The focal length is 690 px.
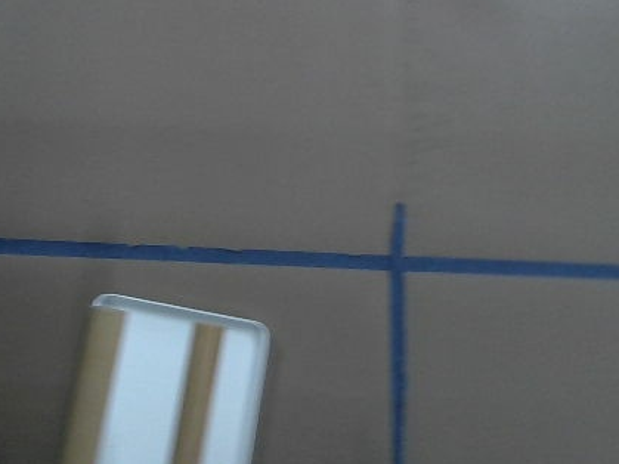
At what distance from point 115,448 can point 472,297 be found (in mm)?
234

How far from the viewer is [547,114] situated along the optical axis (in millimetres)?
453

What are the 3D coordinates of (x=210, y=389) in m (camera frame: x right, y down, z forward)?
(-0.045, 0.071, 0.313)

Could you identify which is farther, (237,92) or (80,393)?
(237,92)

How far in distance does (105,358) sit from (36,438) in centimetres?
6.2

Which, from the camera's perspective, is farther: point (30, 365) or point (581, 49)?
point (581, 49)

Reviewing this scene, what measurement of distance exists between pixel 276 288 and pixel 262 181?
69 millimetres

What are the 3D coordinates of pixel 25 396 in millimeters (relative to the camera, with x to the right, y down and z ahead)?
(-171, 99, 408)

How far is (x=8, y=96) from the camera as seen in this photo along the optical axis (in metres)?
0.428

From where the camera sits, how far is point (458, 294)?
435 mm

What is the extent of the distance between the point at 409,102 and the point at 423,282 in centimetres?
11.6

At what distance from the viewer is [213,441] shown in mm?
413

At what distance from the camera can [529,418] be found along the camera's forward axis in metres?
0.429

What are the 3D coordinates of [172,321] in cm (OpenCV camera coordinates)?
(-8.4, 5.5, 41.9)

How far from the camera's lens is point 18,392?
40.8 centimetres

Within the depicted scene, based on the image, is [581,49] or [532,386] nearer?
[532,386]

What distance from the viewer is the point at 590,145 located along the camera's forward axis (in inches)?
17.82

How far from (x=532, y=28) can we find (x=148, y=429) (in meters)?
0.354

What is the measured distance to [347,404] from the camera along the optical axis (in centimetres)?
42.2

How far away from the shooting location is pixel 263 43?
445 millimetres

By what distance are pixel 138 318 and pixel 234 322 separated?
0.059 metres
